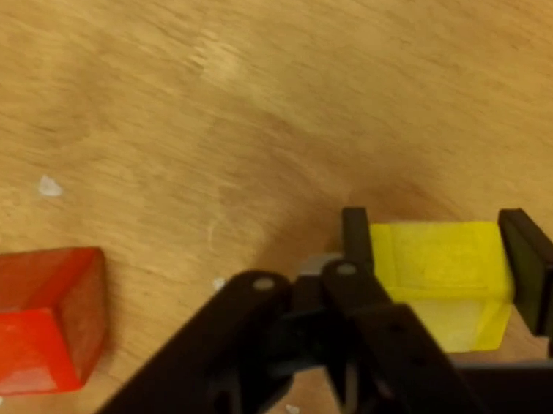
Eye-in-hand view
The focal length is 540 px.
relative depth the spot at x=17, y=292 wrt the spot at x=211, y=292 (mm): -27
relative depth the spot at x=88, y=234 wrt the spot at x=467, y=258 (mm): 37
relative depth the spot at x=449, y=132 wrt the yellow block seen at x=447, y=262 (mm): 32
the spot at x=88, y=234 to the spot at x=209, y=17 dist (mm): 82
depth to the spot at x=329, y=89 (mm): 182
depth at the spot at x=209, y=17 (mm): 182
